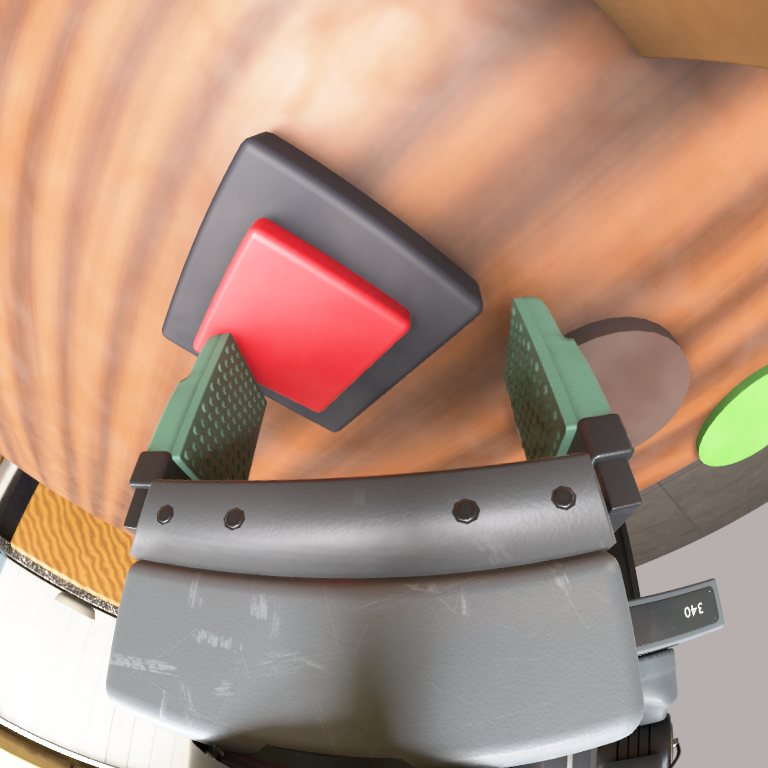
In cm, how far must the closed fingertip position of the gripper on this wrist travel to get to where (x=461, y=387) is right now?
6.1

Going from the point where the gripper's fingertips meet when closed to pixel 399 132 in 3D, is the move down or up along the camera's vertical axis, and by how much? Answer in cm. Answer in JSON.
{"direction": "up", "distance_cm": 6.9}

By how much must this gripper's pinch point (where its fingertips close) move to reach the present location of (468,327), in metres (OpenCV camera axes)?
(0.038, -0.013, 0.020)

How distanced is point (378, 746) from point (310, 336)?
113 mm

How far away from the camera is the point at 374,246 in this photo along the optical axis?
0.356 feet

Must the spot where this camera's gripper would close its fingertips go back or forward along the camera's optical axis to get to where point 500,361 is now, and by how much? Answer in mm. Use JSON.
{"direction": "forward", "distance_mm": 31}

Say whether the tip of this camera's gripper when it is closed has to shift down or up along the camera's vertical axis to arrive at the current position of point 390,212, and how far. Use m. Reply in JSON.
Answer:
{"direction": "up", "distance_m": 0.047}

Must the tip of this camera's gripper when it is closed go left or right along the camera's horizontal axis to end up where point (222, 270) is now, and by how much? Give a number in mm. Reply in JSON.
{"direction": "left", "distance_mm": 52}

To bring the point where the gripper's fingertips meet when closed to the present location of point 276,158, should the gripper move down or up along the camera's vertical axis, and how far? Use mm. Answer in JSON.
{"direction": "up", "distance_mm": 54}

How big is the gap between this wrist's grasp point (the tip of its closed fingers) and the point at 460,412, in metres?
0.075

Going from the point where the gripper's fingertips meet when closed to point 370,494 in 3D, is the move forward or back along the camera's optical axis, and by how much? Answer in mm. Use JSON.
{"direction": "back", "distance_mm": 65}

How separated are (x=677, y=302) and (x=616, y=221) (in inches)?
2.08

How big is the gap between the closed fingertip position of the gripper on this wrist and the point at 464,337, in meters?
0.045

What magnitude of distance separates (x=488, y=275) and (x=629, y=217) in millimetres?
60

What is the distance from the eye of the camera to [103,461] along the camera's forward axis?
28.6 centimetres

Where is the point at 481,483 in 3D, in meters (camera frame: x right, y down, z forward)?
(0.017, 0.018, 0.064)

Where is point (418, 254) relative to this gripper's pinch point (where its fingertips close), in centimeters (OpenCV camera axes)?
(1.4, -3.0, -2.0)

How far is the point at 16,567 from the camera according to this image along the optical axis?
3.068 ft

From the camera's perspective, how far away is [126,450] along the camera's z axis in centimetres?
26.1

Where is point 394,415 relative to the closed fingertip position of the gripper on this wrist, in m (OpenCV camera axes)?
(0.009, 0.026, 0.063)
